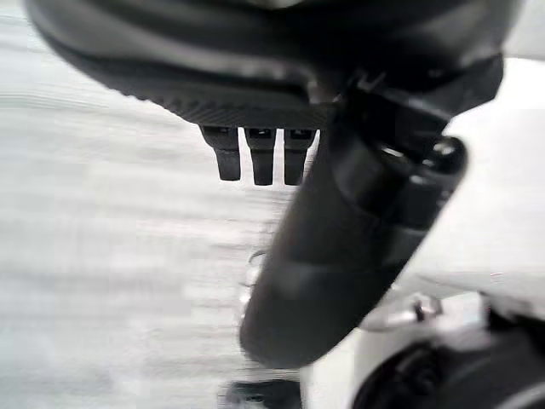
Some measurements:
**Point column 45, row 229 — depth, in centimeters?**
54.3

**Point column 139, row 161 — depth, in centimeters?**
56.8

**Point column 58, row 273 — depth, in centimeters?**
54.2

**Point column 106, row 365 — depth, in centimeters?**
54.2

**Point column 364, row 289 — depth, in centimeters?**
7.3

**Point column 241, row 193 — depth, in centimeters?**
58.1

